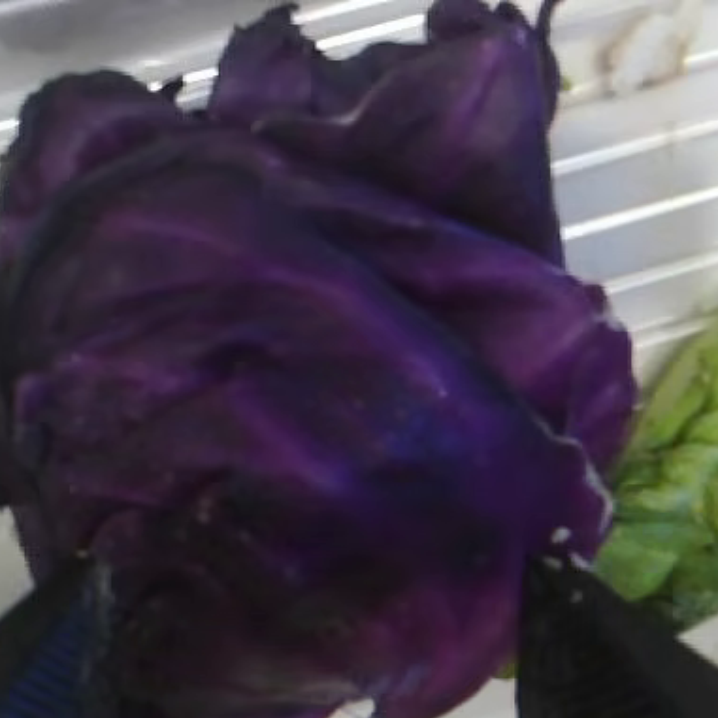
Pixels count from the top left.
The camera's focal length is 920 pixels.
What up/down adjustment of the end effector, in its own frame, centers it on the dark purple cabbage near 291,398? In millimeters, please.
up by 25
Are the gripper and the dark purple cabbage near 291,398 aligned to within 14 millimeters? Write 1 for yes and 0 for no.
0
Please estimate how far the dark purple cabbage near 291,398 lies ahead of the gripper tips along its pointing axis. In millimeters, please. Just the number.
17
